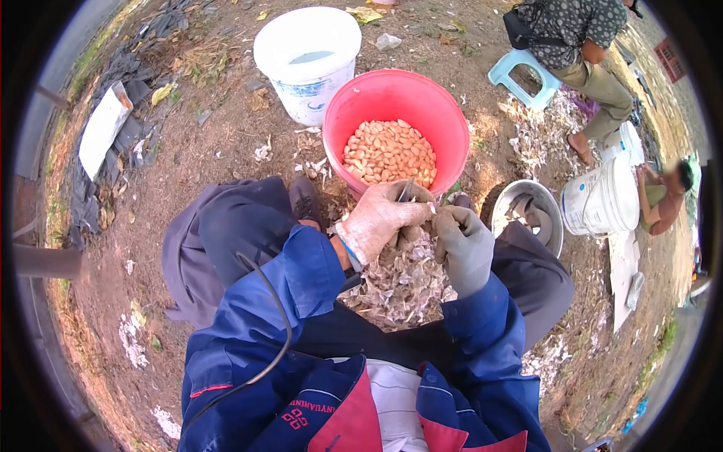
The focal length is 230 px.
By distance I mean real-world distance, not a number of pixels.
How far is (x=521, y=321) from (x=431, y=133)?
0.51 m

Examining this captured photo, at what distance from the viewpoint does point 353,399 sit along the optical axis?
18.5 cm

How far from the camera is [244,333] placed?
0.780 ft

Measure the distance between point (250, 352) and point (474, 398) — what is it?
0.34 metres

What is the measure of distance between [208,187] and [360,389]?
0.82 m

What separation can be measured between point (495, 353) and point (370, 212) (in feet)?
0.95

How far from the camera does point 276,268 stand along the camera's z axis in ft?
0.99

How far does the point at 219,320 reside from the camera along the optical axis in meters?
0.26

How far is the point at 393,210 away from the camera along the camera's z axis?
0.937 feet

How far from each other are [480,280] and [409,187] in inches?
6.35

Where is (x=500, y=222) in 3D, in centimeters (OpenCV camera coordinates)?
(50.0, 2.0, 74.9)

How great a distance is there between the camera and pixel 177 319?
0.65 m

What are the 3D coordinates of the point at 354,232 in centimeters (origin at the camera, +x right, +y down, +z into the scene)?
(-1.2, 2.0, 28.7)

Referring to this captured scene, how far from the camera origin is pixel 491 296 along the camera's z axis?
27.8cm

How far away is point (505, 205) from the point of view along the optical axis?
761 millimetres

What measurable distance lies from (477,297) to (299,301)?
24.5 cm

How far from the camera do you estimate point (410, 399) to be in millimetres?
240

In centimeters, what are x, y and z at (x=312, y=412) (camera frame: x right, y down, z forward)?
(-5.2, 19.6, 16.7)
